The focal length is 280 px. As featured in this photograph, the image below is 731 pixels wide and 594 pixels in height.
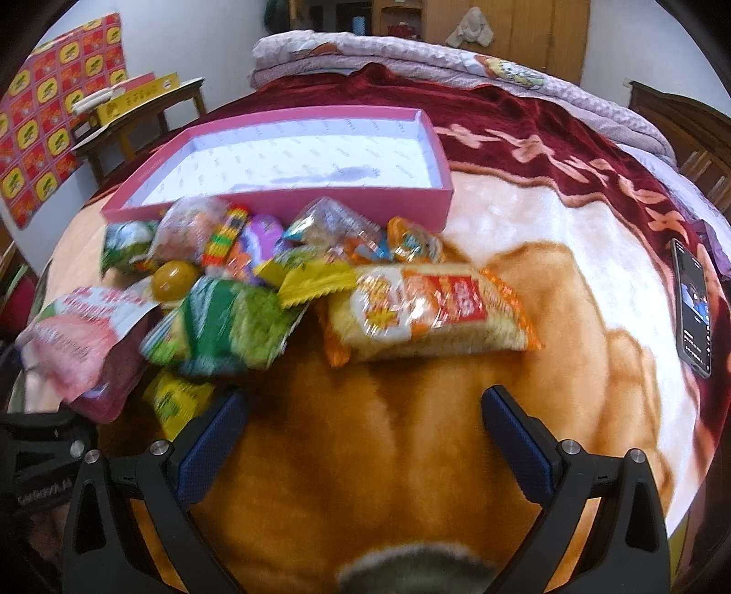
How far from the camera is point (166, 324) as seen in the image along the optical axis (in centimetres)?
9.4

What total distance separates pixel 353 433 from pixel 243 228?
0.12m

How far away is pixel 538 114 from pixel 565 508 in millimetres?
785

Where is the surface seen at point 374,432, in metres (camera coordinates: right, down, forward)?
(0.003, 0.049, 0.102)

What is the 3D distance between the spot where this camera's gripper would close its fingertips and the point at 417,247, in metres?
0.07

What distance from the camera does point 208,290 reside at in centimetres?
10.1

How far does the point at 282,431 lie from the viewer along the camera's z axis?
10.0cm

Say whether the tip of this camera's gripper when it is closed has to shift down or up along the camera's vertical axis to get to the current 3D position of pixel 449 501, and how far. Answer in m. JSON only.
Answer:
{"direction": "down", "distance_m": 0.037}

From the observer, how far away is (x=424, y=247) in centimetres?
14.1

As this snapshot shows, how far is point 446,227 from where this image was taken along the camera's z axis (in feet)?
0.57

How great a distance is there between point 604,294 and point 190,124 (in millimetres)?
728

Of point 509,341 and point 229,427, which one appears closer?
point 229,427

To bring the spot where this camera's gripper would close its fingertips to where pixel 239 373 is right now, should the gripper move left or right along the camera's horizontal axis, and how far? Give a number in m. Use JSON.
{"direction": "left", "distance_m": 0.052}

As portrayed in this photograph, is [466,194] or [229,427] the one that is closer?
[229,427]

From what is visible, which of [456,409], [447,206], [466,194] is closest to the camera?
[456,409]

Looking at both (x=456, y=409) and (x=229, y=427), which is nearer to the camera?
(x=229, y=427)

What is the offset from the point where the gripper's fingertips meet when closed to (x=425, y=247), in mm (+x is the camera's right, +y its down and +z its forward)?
(29, -67, 13)

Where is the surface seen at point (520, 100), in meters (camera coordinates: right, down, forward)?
(0.404, -0.542, 0.506)

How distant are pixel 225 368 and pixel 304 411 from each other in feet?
0.12

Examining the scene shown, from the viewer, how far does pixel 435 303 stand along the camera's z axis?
11.3 cm

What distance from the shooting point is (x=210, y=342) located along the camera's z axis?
91 millimetres

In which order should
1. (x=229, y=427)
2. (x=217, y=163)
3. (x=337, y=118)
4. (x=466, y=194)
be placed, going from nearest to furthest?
(x=229, y=427) < (x=466, y=194) < (x=217, y=163) < (x=337, y=118)

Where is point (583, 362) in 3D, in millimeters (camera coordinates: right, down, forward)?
(118, 30, 118)

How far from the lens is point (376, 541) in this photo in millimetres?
76

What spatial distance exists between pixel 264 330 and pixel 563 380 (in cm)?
13.8

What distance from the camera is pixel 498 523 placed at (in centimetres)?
7.7
